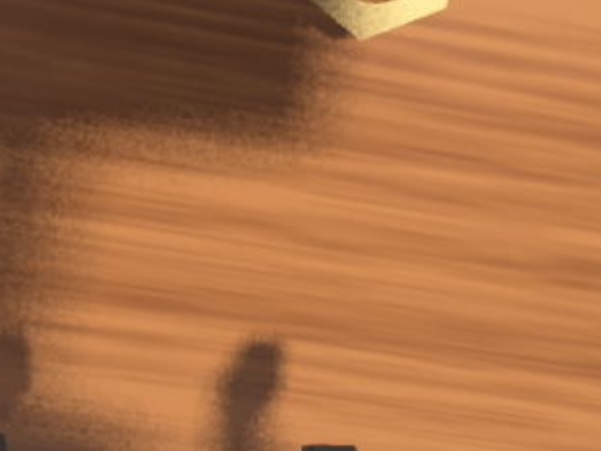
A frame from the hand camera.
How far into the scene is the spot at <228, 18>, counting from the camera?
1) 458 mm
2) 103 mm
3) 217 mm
2
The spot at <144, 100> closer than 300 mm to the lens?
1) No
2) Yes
2
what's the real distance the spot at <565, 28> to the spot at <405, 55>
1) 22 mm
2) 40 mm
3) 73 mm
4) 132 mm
1
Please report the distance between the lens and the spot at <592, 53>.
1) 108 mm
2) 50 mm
1
